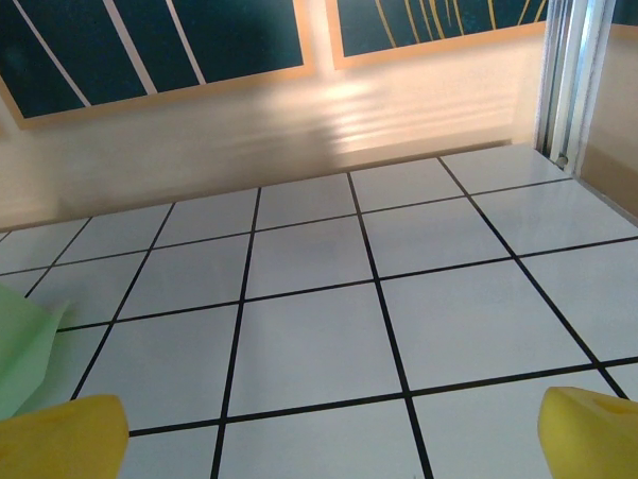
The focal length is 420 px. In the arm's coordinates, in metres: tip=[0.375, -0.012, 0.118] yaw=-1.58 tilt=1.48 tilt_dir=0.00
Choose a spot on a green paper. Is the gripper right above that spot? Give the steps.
Green paper: pixel (18, 329)
Spot straight below the gripper: below the picture
Gap right in the picture ≈ -0.235 m
Gap up in the picture ≈ 0.167 m
Picture right, in the arm's axes = (cos(yaw), sin(yaw)) = (cos(-1.58), sin(-1.58)) = (-0.009, -1.000)
Picture up, in the arm's axes = (-sin(yaw), cos(yaw)) = (1.000, -0.009)
Move = gap right · picture right + gap up · picture up = -0.235 · (-0.009, -1.000) + 0.167 · (1.000, -0.009) = (0.169, 0.233) m
Target = tip + move = (0.375, -0.012) + (0.169, 0.233) = (0.544, 0.221) m
Distance to move = √(0.169² + 0.233²) = 0.288 m
Lined up (within 0.02 m)? 0.288 ≥ 0.02, so no
